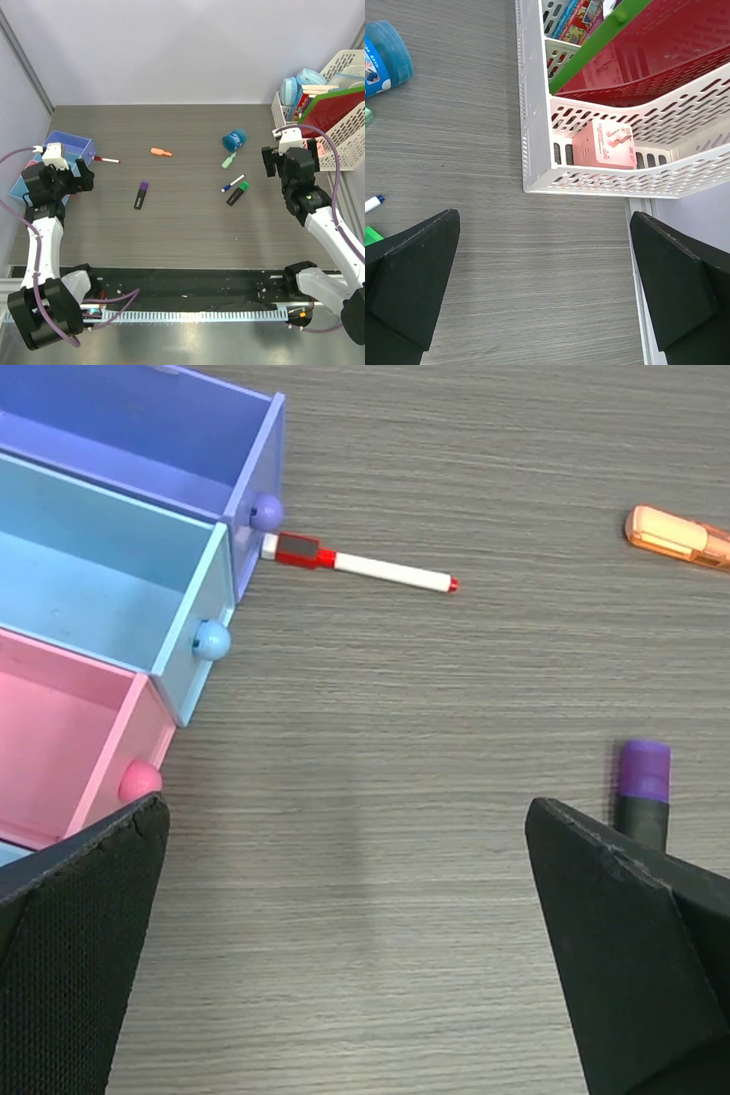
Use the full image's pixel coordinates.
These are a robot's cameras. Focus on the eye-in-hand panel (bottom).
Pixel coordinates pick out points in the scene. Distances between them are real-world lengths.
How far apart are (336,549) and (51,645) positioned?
0.555 ft

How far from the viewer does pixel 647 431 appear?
40.7 centimetres

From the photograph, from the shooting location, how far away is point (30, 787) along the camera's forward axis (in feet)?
0.927

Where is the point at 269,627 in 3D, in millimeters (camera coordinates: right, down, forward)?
(-52, -56, 327)

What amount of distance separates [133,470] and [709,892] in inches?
14.10

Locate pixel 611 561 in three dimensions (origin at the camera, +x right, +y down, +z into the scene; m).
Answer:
(0.155, -0.105, 0.372)

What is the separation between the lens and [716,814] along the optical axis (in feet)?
1.097

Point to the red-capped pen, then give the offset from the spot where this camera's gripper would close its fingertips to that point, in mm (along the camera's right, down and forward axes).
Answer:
[358,565], offset (-1, -112, 190)

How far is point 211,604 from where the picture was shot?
0.907 feet

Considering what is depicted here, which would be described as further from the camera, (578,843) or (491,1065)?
(491,1065)

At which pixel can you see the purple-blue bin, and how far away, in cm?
(259,456), 26.6 cm

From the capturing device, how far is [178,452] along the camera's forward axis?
33.2 cm

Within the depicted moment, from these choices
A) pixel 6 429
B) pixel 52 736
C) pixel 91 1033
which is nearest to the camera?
pixel 91 1033

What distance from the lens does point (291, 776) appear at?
306 mm

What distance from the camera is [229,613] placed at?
317 mm

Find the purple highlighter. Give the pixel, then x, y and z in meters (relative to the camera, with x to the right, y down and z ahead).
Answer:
(643, 783), at (0.148, 0.029, 0.315)

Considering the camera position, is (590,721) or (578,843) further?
(590,721)

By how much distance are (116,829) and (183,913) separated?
0.177 m

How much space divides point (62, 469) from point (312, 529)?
0.136 m

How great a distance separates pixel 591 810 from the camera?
1.064ft
